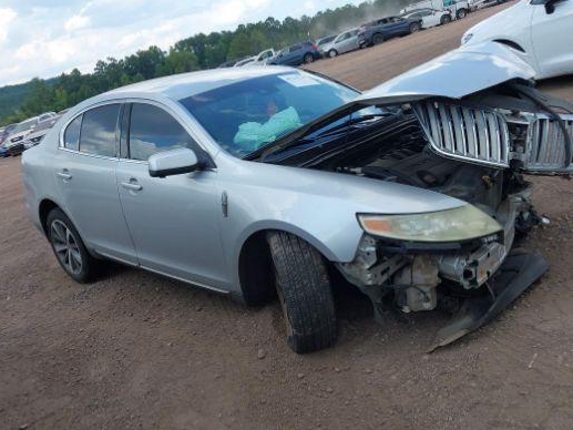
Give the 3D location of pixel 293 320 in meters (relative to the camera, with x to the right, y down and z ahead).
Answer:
(0.04, 0.59, 3.44)

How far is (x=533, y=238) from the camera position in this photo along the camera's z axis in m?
4.32

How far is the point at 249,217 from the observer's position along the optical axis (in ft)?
11.5

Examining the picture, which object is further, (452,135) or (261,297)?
(261,297)

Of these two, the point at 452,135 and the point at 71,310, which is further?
the point at 71,310

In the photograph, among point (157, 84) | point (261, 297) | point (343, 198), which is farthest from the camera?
point (157, 84)

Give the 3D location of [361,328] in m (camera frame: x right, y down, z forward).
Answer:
(0.45, 0.68, 3.70)

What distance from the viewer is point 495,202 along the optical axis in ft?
12.2

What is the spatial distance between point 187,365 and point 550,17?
6.38m

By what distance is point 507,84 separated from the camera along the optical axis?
3770 mm

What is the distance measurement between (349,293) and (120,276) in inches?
99.0

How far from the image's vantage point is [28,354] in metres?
4.57

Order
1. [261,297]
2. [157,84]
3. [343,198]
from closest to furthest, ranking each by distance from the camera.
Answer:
[343,198] → [261,297] → [157,84]

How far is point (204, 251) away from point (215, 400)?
38.0 inches

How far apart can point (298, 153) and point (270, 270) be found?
0.78 m

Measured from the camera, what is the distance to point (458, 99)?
10.8ft

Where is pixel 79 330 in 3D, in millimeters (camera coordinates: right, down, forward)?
(-1620, 905, 4769)

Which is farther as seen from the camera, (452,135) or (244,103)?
(244,103)

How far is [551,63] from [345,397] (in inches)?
250

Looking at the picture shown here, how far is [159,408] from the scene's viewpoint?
138 inches

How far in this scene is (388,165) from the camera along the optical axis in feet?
12.1

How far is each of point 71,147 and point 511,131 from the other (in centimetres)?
352

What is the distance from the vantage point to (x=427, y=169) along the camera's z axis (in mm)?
3645
